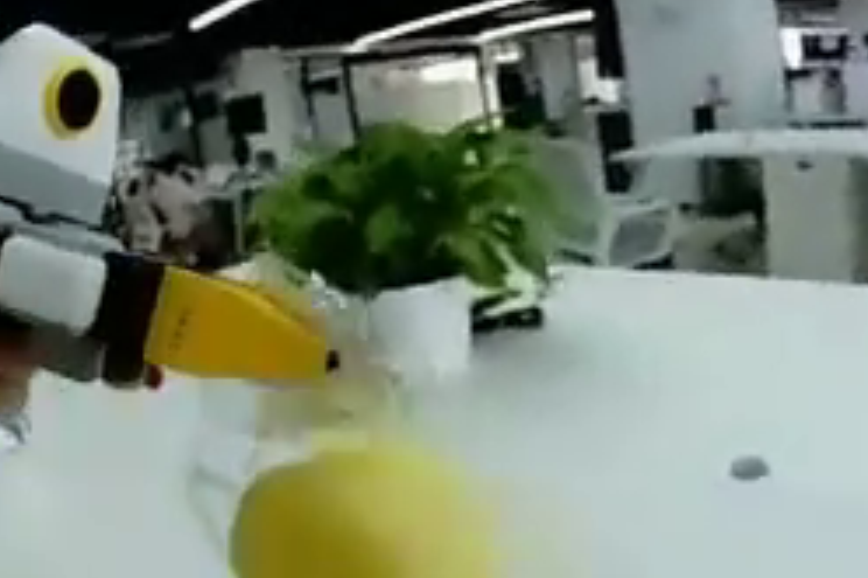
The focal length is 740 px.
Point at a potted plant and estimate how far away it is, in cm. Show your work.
Position in the image: (418, 222)
Endpoints: (354, 292), (510, 131)
Span in pixels = sqrt((510 - 354)**2 + (292 - 131)**2) = 224 px
Physical span ~ 27.3 cm
Distance = focal length * physical span / span in pixels = 740 * 27.3 / 224 = 90.2 cm
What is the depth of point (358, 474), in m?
0.191
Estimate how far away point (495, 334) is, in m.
1.066
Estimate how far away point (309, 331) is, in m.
0.199
